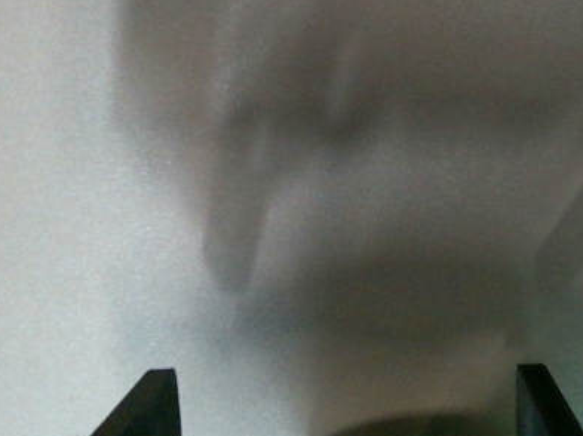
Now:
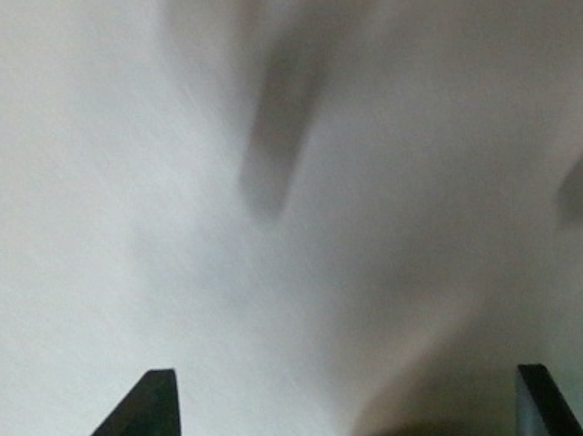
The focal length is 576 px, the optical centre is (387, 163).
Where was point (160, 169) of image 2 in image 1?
[11, 86]
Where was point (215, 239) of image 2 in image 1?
[98, 181]
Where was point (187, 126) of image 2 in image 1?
[31, 20]
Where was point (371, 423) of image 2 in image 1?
[331, 419]
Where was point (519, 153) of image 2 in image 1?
[461, 31]
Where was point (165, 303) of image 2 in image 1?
[55, 273]
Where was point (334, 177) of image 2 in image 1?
[229, 82]
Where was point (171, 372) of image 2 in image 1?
on the gripper
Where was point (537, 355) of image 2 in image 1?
[519, 318]
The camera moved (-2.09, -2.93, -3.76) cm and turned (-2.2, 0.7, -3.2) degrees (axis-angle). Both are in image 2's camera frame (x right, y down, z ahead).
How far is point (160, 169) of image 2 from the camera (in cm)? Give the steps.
Same point in image 1: (11, 86)
Lens distortion: small
Corrected for the turn = (11, 86) rotated by (2.2, -0.7, 3.2) degrees = (4, 41)
Disparity in x = 4 - 160 = -156 px
Pixels from centre = 4 - 387 = -383 px
Depth = (focal length * move right - pixels from centre * move ahead) / disparity = (576 * (-2.09) - (-383) * (-3.76)) / (-156) = (-1203.84 - 1440.08) / (-156) = -2643.92 / (-156) = 16.9 cm
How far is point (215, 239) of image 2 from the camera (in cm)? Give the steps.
Same point in image 1: (98, 181)
Lens distortion: small
Corrected for the turn = (98, 181) rotated by (2.2, -0.7, 3.2) degrees = (89, 142)
Disparity in x = 89 - 215 = -126 px
Pixels from centre = 89 - 387 = -298 px
Depth = (focal length * move right - pixels from centre * move ahead) / disparity = (576 * (-2.09) - (-298) * (-3.76)) / (-126) = (-1203.84 - 1120.48) / (-126) = -2324.32 / (-126) = 18.4 cm
